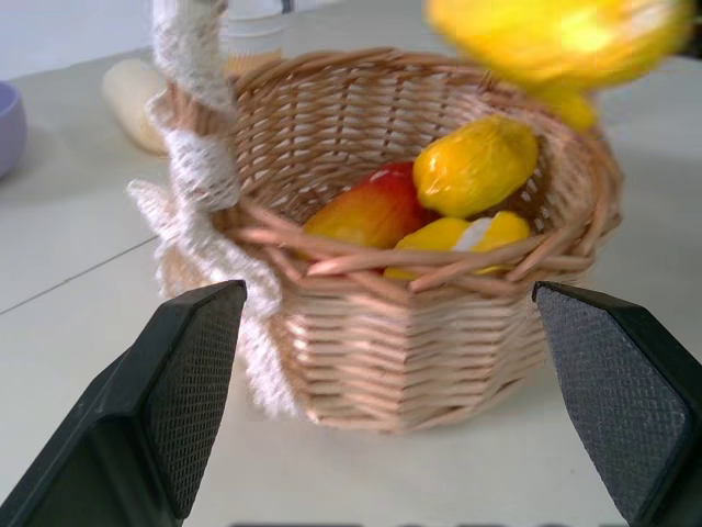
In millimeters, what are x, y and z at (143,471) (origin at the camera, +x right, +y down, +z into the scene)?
(-30, 30, 61)

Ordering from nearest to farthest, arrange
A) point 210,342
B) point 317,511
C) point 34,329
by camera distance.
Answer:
1. point 210,342
2. point 317,511
3. point 34,329

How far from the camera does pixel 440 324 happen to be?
151 mm

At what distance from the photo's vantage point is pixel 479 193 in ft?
0.758

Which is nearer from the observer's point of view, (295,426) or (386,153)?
(295,426)

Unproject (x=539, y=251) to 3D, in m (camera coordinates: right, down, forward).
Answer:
(0.059, -0.004, 0.136)

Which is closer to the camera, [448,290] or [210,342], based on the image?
[210,342]

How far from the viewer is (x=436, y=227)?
0.718 feet

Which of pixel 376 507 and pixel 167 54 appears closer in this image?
pixel 167 54

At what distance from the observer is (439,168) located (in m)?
0.232

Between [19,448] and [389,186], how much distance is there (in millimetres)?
218

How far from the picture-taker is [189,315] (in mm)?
75

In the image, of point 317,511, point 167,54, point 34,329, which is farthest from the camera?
point 34,329

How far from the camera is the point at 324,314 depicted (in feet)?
0.490

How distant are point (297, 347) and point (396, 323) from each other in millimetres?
41

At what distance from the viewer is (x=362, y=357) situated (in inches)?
6.49

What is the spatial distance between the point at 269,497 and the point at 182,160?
13.2 cm

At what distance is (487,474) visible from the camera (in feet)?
0.589

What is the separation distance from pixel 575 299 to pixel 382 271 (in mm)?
62

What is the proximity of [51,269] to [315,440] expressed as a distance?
0.210 metres

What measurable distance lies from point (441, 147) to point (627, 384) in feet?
0.615

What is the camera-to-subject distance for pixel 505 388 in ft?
0.660

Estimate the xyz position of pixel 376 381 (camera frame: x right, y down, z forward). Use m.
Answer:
(0.010, 0.047, 0.175)
